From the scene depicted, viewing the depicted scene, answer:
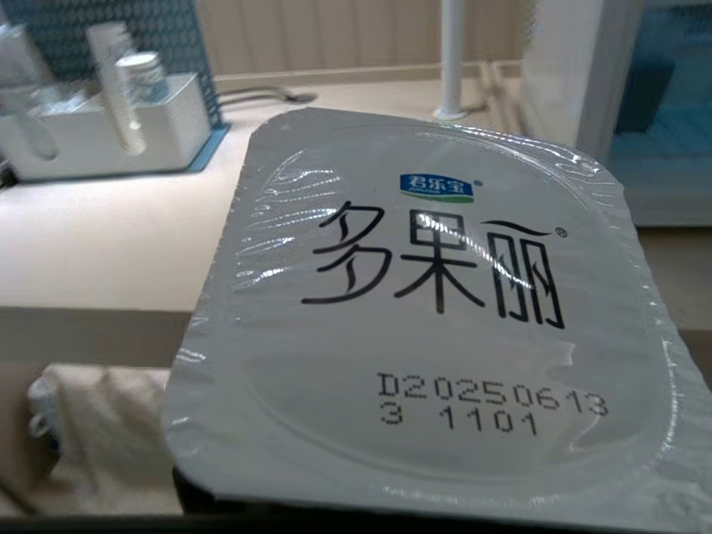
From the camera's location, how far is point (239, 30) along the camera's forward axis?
969 millimetres

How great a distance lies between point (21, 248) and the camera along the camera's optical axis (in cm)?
58.4

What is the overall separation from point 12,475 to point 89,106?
63.9 centimetres

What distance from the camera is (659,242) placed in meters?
0.476

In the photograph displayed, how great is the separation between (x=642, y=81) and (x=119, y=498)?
0.995 m

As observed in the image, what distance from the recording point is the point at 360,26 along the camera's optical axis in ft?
3.072

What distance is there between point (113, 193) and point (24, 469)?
0.547m

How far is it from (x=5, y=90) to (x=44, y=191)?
5.71 inches

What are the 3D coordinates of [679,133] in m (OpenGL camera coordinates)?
(0.369, 0.152, -0.545)

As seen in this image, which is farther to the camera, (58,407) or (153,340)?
(58,407)

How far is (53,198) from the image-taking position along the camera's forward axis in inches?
27.07

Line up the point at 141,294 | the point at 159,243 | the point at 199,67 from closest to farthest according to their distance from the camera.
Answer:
1. the point at 141,294
2. the point at 159,243
3. the point at 199,67

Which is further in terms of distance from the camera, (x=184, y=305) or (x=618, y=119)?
(x=618, y=119)

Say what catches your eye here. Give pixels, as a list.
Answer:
- sealed yogurt cup (443,311)

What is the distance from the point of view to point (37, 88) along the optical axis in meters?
0.683

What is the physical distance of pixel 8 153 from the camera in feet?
2.338

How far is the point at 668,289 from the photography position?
42.8 cm

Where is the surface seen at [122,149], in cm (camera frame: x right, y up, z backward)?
(-34.2, 17.2, -70.3)
